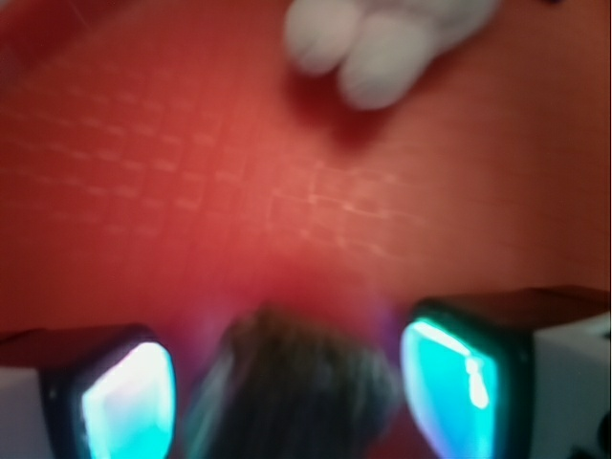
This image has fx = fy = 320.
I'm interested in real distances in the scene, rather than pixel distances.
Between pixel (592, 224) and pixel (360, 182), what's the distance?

roughly 6.2 centimeters

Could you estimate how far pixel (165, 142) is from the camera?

roughly 8.0 centimeters

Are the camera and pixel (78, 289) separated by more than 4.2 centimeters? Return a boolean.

true

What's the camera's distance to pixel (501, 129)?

roughly 7.7 centimeters

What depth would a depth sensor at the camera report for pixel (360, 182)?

roughly 7.7 centimeters

